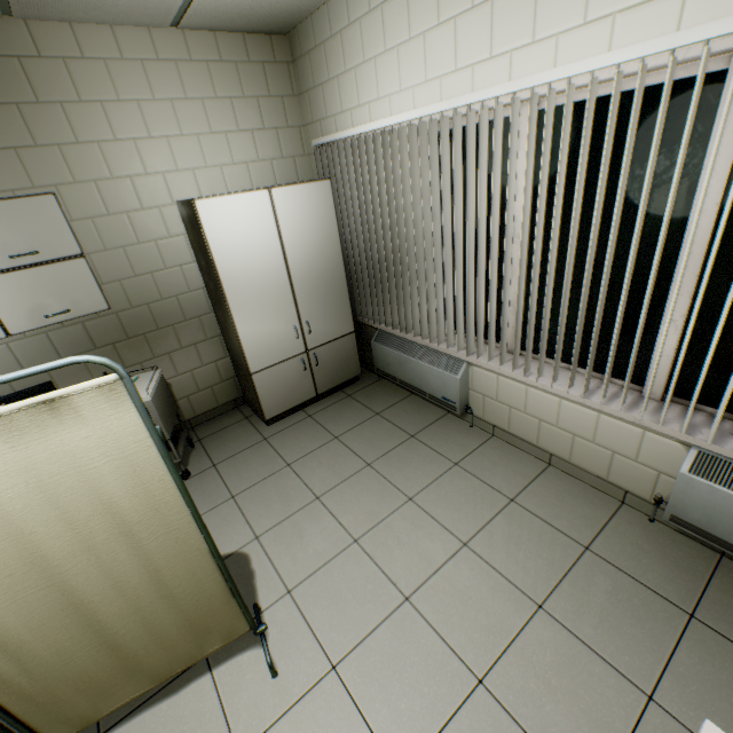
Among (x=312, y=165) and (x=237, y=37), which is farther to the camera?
(x=312, y=165)

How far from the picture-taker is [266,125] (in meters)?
3.44

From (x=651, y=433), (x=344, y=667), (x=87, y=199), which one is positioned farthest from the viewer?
(x=87, y=199)

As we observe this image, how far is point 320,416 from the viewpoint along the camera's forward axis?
12.3ft

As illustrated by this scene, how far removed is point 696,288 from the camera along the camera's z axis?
6.09 feet

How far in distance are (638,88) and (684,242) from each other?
737 millimetres

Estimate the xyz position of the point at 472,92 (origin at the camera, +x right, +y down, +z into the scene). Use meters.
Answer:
(0.63, -1.64, 2.19)

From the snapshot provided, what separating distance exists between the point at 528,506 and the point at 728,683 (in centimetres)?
110

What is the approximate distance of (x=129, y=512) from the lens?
135 centimetres

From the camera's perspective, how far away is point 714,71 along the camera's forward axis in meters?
1.53

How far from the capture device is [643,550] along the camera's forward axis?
2.14 metres

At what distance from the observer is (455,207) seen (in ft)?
8.08

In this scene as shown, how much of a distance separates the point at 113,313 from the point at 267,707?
10.00ft

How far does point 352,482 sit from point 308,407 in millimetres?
1251

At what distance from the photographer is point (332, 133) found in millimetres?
3340

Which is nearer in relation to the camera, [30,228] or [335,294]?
[30,228]

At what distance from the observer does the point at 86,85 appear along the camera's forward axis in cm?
265

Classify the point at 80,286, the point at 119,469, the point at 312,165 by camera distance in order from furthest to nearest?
1. the point at 312,165
2. the point at 80,286
3. the point at 119,469

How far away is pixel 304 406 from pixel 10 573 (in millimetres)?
2739

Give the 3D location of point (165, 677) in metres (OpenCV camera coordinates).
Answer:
(-0.95, 1.47, 1.73)

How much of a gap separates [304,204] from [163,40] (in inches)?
60.8

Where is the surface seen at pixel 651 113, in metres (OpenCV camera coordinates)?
(1.35, -1.20, 1.74)
